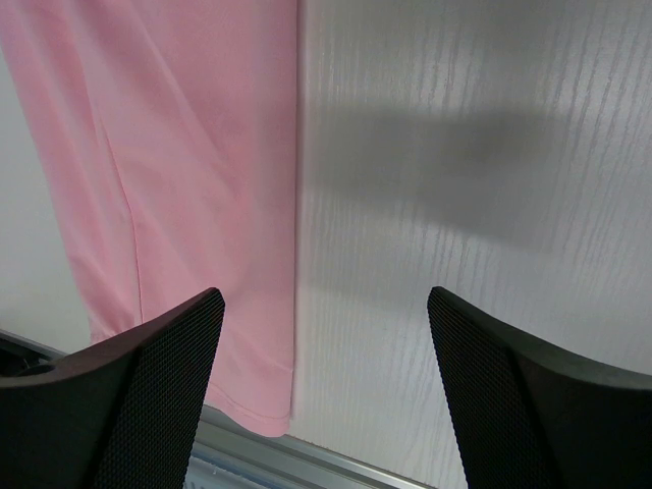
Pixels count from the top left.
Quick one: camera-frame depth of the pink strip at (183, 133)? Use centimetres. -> 21.3 centimetres
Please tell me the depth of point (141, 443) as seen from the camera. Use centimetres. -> 8.6 centimetres
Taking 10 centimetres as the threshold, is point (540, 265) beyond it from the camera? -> yes
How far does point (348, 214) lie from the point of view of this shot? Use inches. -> 7.9 inches
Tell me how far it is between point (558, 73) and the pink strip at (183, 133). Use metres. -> 0.176 metres
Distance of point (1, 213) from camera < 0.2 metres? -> no
